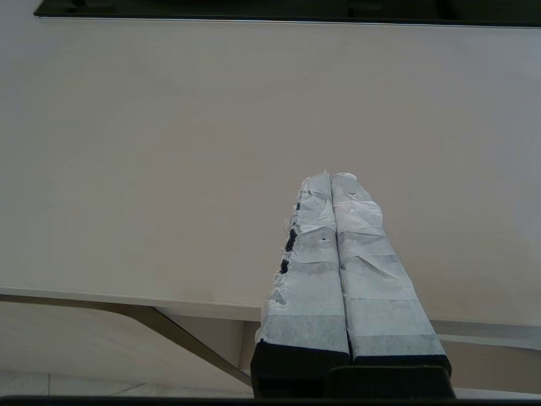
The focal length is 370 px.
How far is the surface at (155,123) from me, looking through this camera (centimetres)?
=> 30.9 centimetres
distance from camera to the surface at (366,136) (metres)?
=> 0.281 metres
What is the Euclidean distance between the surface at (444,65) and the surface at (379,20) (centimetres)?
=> 8.2 centimetres
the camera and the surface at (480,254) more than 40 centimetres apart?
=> No
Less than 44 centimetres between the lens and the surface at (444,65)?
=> Yes
